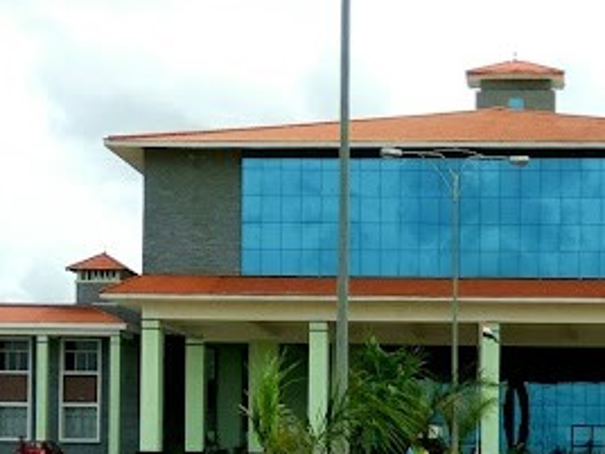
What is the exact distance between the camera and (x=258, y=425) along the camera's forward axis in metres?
14.8

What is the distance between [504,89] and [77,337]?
67.7 feet

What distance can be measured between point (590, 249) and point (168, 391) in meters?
17.9

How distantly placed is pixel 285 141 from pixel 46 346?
12607 mm

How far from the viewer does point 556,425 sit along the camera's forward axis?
61965mm

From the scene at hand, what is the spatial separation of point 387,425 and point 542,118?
145ft

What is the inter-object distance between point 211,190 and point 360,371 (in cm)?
3935

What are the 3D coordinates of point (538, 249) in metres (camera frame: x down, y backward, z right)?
(0.83, -55.51, 8.76)

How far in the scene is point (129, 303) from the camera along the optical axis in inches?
2095

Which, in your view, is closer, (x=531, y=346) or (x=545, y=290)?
(x=545, y=290)

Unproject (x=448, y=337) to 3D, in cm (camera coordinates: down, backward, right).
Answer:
(422, -5722, 556)

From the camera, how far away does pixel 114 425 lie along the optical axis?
59479mm

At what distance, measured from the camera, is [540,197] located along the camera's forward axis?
5566 cm

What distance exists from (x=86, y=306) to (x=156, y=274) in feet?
20.8

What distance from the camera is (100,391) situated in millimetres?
60192

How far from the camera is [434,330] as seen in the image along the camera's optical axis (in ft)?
188

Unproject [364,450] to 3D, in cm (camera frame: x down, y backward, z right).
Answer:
(293, -1966, 81)

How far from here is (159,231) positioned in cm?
5831

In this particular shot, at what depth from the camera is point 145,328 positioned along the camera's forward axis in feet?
175
